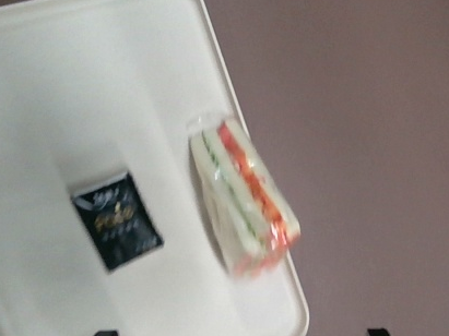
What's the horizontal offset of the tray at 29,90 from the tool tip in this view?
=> Left: 20.3 cm.
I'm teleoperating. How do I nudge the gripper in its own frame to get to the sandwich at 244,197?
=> Left: 1.8 cm; up: 1.7 cm; forward: 22.7 cm.
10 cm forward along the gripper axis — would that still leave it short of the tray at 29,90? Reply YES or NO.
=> YES.
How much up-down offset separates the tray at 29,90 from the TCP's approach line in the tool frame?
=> Up: 11.1 cm.
